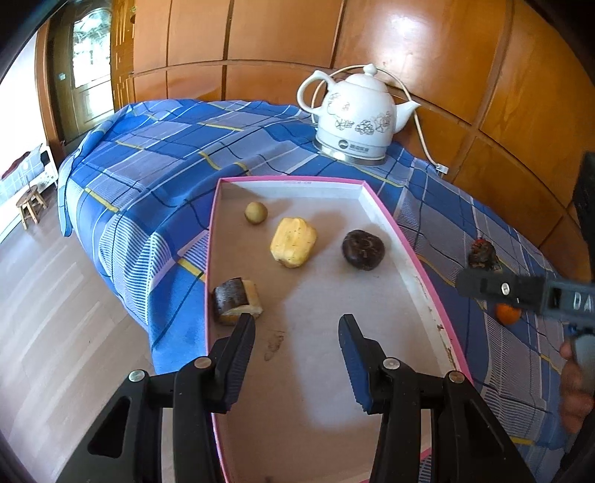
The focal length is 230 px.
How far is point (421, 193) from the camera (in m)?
0.352
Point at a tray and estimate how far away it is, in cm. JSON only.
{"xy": [296, 423], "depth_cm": 12.6}
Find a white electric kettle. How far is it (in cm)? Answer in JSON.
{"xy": [358, 114], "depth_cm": 31.9}
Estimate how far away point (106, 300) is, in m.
0.655
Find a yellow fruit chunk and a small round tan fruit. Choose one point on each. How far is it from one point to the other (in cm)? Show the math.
Yellow fruit chunk: at (294, 239), depth ≈ 19.9 cm
Small round tan fruit: at (257, 212), depth ≈ 22.6 cm
Gap across the image ≈ 4.8 cm
Depth gap = 22.6 - 19.9 = 2.7 cm
Straight-line distance = √(gap across the image² + depth gap²) = √(4.8² + 2.7²) = 5.5 cm
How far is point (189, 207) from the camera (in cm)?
21.9
